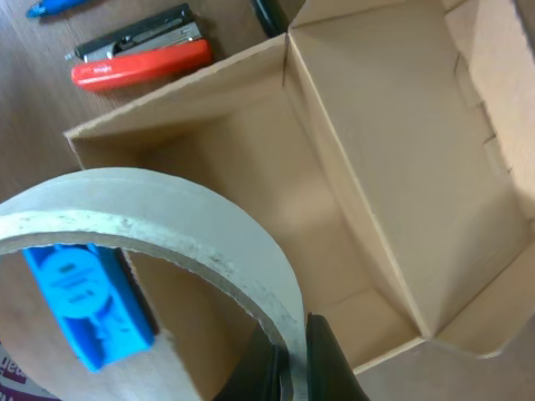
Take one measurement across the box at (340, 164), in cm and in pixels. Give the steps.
Real span ≈ 19.7 cm
Edge pixels: (272, 39), (438, 343)
Apparent span = √((438 - 272)² + (343 - 39)²) = 346 px
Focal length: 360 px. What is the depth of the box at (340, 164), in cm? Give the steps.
Depth = focal length × real span / apparent span = 360 × 19.7 / 346 = 20.5 cm
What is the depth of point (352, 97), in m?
0.215
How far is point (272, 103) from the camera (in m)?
0.296
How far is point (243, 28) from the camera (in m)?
0.293
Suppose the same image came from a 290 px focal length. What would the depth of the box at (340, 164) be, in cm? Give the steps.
Depth = focal length × real span / apparent span = 290 × 19.7 / 346 = 16.5 cm
